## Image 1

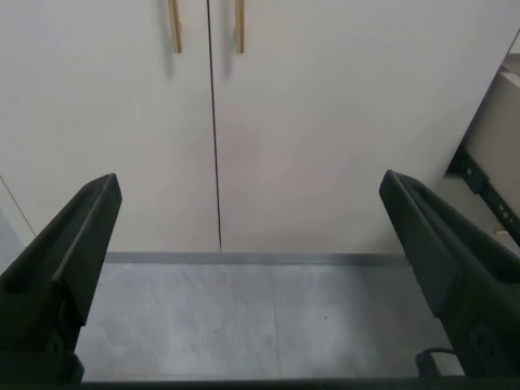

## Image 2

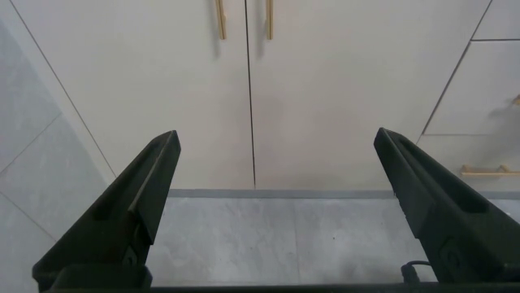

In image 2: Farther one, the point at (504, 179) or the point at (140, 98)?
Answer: the point at (504, 179)
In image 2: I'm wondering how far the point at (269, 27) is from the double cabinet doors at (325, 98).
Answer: 19.5 cm
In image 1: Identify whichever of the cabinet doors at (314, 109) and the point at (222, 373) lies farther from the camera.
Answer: the point at (222, 373)
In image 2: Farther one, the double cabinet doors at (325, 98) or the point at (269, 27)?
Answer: the double cabinet doors at (325, 98)
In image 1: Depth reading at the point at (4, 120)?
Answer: 51.7 cm
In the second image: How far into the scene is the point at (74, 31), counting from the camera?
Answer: 47.4 cm
